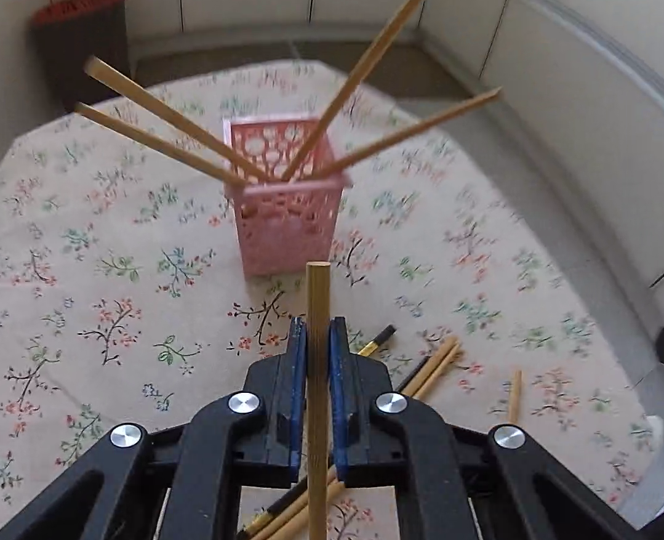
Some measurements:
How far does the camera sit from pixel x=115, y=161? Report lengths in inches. 14 inches
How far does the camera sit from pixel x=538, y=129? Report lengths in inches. 32 inches
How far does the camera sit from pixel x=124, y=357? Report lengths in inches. 10 inches
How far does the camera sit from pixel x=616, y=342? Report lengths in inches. 24 inches
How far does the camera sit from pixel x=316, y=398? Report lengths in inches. 5 inches
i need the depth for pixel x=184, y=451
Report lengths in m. 0.06 metres
